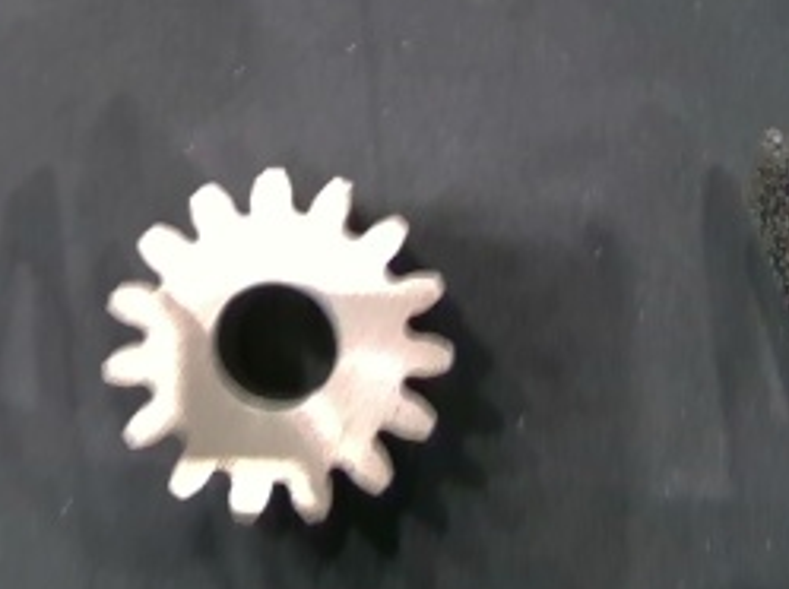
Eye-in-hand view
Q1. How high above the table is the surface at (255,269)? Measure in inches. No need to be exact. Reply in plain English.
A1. It's 1 in up.

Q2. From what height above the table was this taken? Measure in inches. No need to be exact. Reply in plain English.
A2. It's 6 in up.

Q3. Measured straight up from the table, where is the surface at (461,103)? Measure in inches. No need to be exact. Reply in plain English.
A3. It's 0 in up.

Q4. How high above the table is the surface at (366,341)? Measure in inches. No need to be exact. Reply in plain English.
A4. It's 1 in up.

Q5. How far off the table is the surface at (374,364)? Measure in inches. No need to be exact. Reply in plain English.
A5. It's 1 in up.

